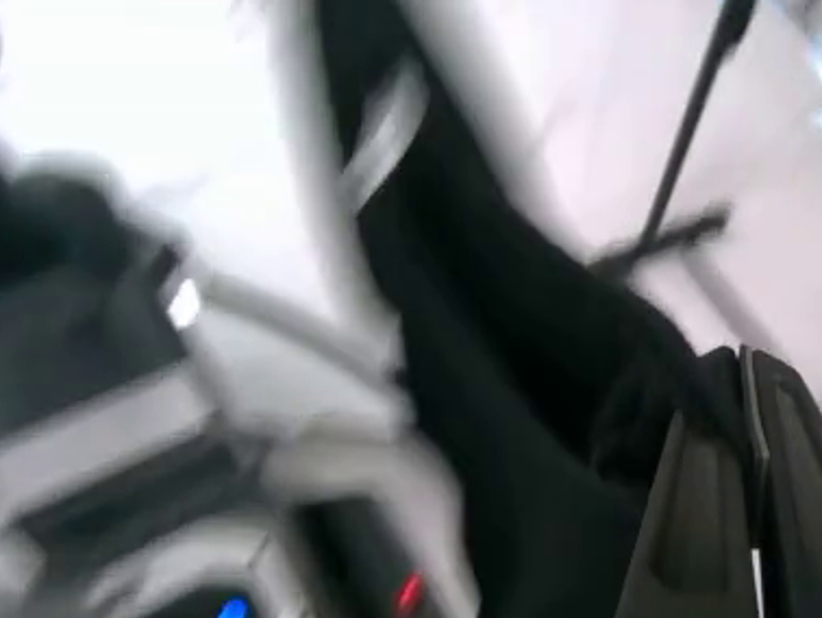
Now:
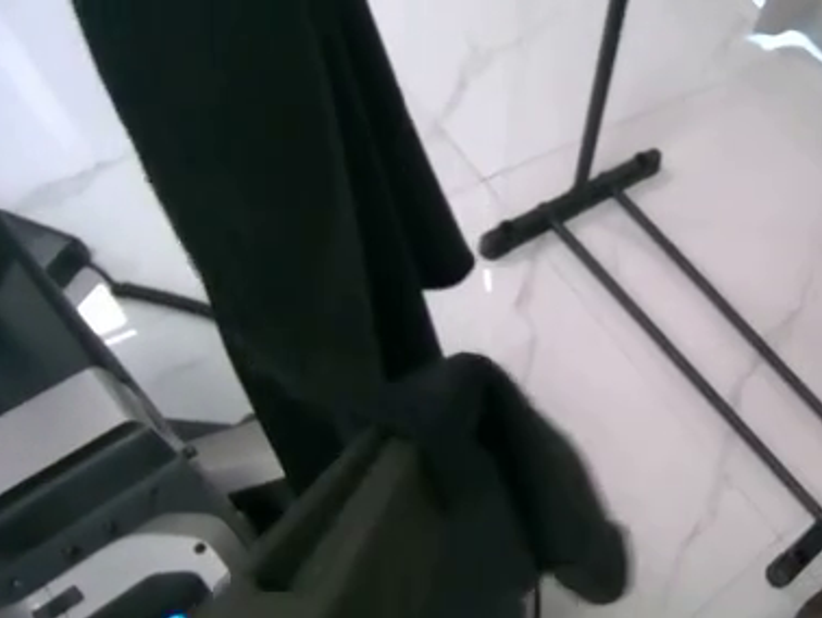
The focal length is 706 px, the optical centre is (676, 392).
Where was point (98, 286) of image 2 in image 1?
[187, 282]
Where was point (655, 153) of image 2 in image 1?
[726, 208]
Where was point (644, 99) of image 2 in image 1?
[719, 157]
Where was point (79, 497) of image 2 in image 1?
[153, 491]
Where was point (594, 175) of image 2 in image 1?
[663, 226]
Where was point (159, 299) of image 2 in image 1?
[240, 303]
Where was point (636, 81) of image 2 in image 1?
[713, 140]
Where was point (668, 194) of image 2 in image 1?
[733, 251]
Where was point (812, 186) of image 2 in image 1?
out of view
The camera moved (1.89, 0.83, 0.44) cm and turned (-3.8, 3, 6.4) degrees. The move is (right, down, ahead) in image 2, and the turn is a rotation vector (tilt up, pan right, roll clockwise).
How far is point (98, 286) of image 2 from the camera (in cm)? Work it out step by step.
Match in image 1: (187, 282)
Lens distortion: too large to triangulate
Estimated depth ≈ 97.1 cm
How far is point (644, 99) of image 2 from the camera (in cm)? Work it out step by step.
Match in image 1: (719, 157)
Lens distortion: small
Without the rotation = (719, 157) rotated by (3.8, -3, -6.4) degrees = (653, 103)
Shift in x = 653 − 644 = 9 px, too small to triangulate
Estimated depth ≈ 144.5 cm
